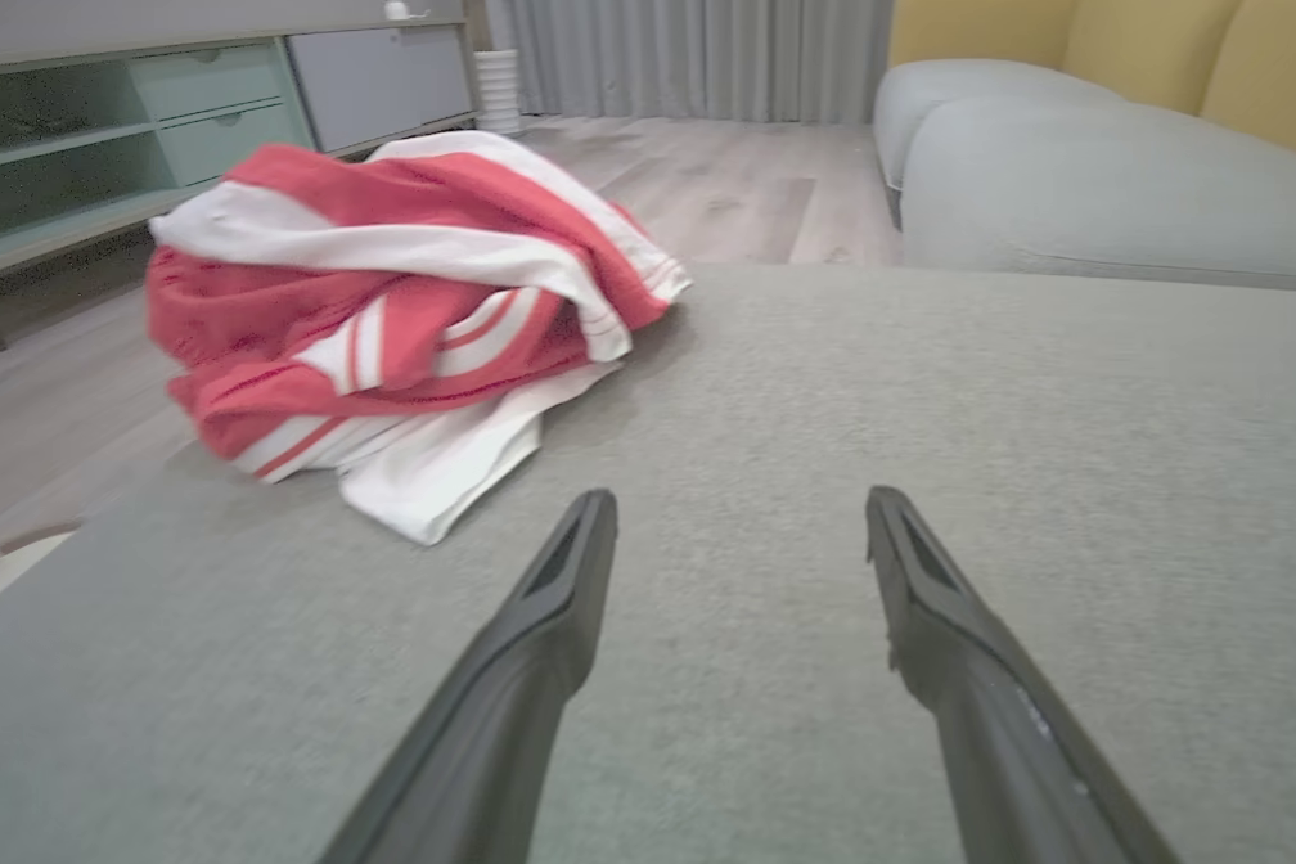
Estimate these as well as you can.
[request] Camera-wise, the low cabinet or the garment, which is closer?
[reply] The garment is the nearer one.
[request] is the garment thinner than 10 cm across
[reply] No
